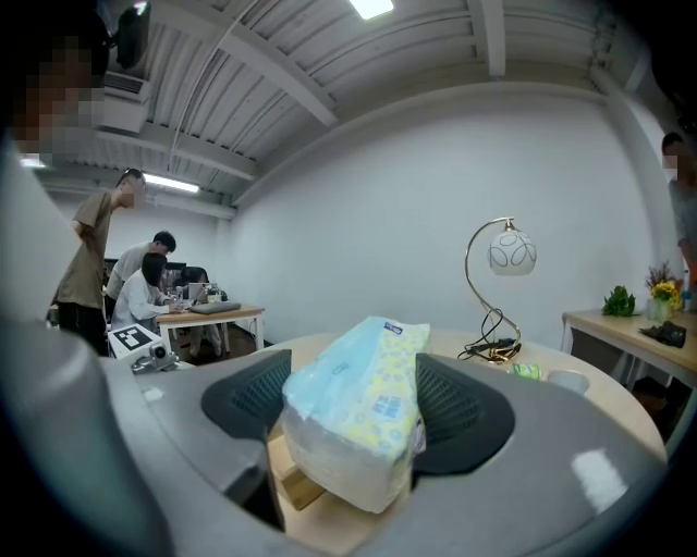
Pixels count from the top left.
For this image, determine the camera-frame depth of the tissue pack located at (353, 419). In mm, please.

It's roughly 59 millimeters from the lens.

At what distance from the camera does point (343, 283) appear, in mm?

Roughly 1492 millimeters.

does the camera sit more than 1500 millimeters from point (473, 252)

no

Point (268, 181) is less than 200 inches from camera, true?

yes

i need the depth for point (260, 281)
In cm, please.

Point (260, 281) sits about 227 centimeters away.

